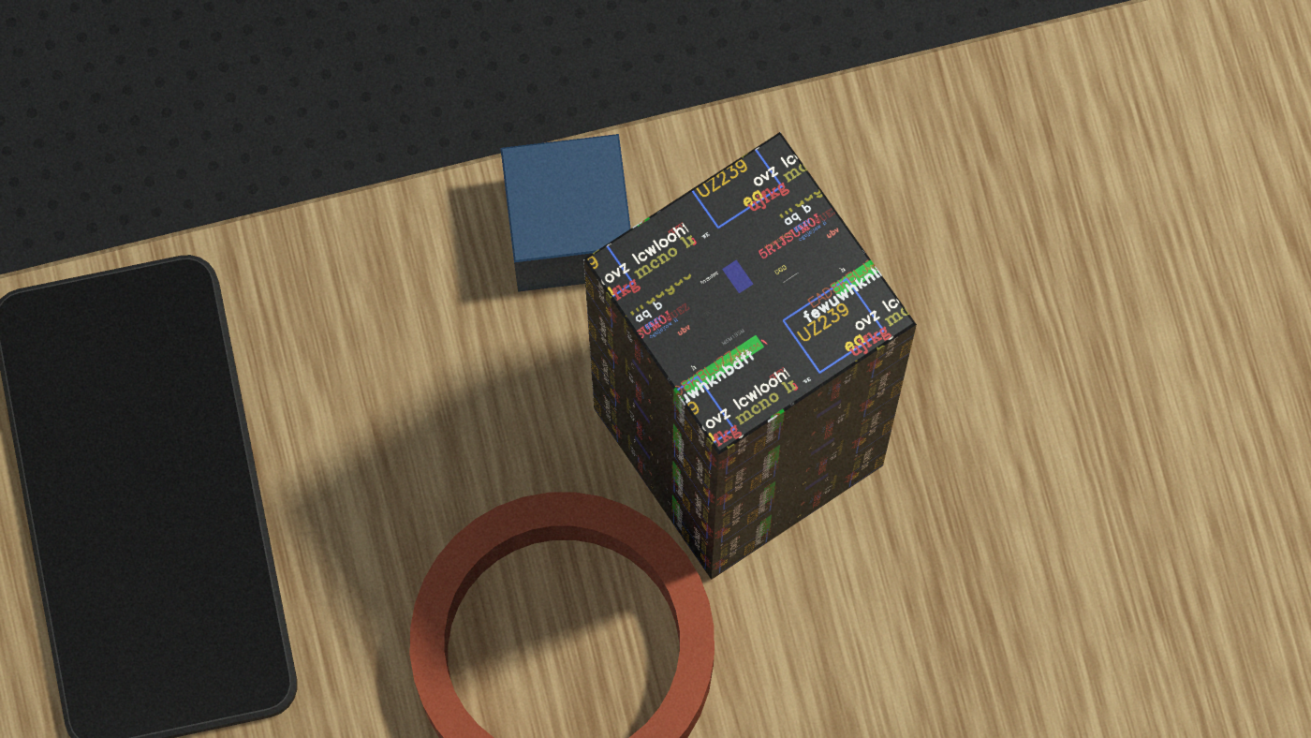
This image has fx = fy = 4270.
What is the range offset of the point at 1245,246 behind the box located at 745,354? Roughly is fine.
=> Something like 0.2 m.
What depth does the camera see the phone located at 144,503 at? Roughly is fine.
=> The phone located at 144,503 sits about 1.4 m away.
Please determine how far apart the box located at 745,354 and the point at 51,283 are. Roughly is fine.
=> Looks like 0.3 m.
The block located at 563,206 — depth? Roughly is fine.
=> It's 1.4 m away.
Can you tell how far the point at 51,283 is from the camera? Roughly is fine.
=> I'd say 1.4 m.
